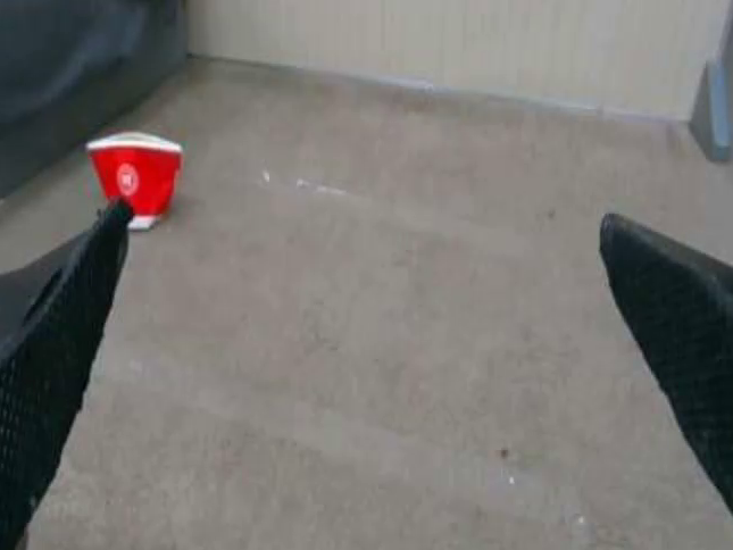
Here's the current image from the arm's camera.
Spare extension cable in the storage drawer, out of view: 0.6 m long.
1. Camera-wise, pixel (x=490, y=349) or pixel (x=361, y=494), which is closer? Reply in plain English.
Of pixel (x=490, y=349) and pixel (x=361, y=494), the camera is closer to pixel (x=361, y=494).
2. Say how far the red-and-white paper bowl @ (x=135, y=176) is from pixel (x=78, y=50). Reply in plain English.
The distance of the red-and-white paper bowl @ (x=135, y=176) from pixel (x=78, y=50) is about 27.2cm.
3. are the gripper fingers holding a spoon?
No, nothing is between them.
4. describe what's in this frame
A red container with a white rim and a round white emblem sits on a grey-beige floor at the upper left, with two black textured gripper fingers at the sides and a cream panel at the back.
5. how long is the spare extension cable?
0.6 m
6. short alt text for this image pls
Red and white container on a plain floor, seen between two black gripper fingers.
7. Looking at this photo, what's the depth of pixel (x=626, y=81)? Reply in plain English.
From where the picture was taken, pixel (x=626, y=81) is about 118.2cm away.
8. Next: the red-and-white paper bowl @ (x=135, y=176) or pixel (x=311, y=391), which is closer to the camera? Reply in plain English.
Of pixel (x=311, y=391) and the red-and-white paper bowl @ (x=135, y=176), the one nearer the lens is pixel (x=311, y=391).
